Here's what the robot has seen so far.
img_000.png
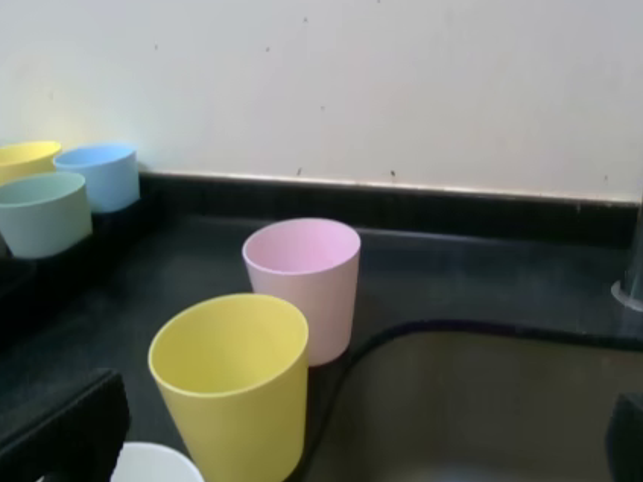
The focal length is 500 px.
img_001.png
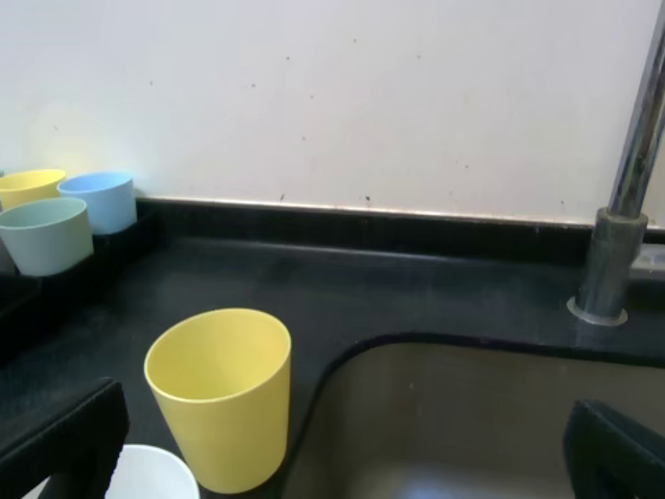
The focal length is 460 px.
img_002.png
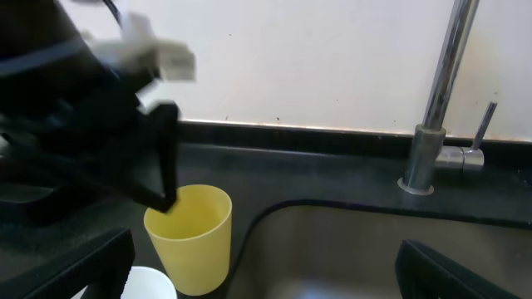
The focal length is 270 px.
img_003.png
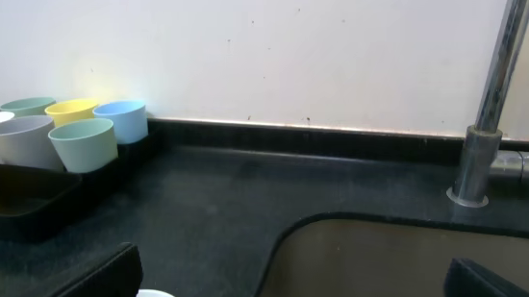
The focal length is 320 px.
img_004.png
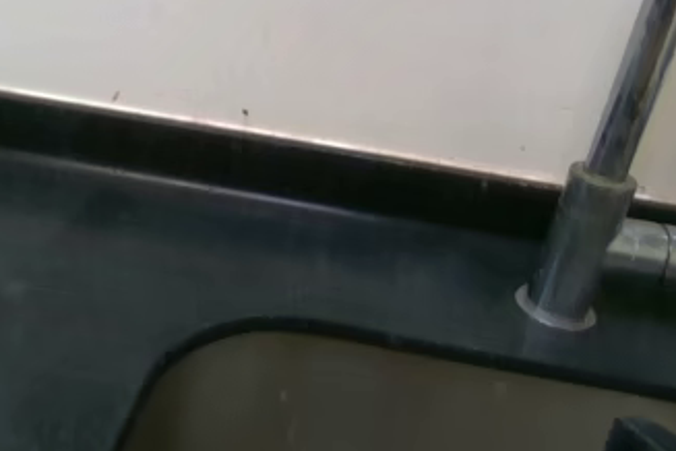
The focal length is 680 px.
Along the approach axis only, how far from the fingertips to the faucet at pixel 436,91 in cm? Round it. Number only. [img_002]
26

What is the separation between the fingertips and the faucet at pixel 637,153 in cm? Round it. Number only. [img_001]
33

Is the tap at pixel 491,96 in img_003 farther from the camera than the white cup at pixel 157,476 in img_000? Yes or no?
yes

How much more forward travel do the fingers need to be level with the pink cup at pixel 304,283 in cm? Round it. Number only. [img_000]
18

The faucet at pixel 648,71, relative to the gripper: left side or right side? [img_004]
right

